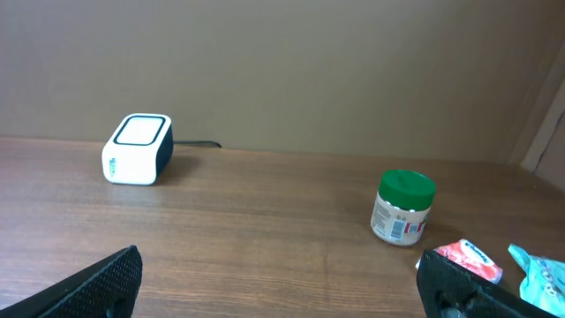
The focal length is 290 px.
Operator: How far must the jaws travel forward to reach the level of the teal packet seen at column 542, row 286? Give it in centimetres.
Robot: Roughly 14.4 cm ahead of the tips.
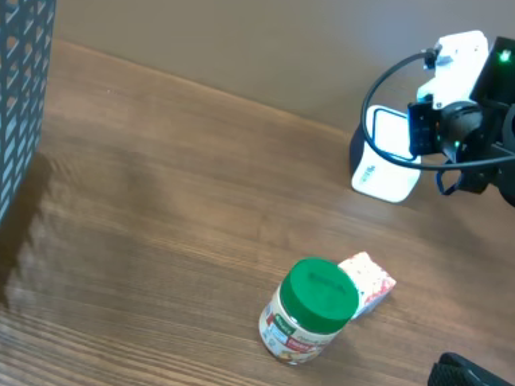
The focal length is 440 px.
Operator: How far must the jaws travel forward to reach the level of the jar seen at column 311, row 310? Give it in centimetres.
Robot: Roughly 22.1 cm ahead of the tips.
